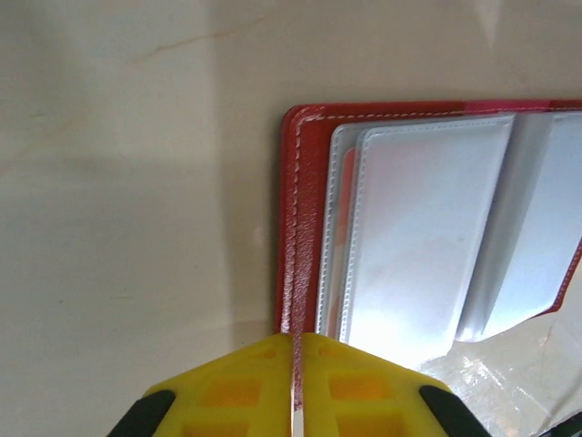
Question: Kindly provide the distance between the point at (152, 301) and the point at (165, 25). Measure in cm.
Answer: 6.4 centimeters

Question: The point at (326, 25): more than 5 centimeters from the lens or not? Write 1 for yes and 0 for no.
Answer: 1

Question: How far apart are the point at (365, 306) and the point at (8, 276) in real space, point to point (cm)?
Answer: 9.1 centimeters

Question: Distance, the point at (102, 146) to the point at (272, 289) (cm)?
Answer: 5.9 centimeters

Question: Which is nearer in depth, the point at (102, 146) or the point at (365, 306)?
Answer: The point at (102, 146)

Question: How much larger is the depth of the point at (272, 289) than that of the point at (165, 25) (cm)?
Answer: 3.8 centimeters

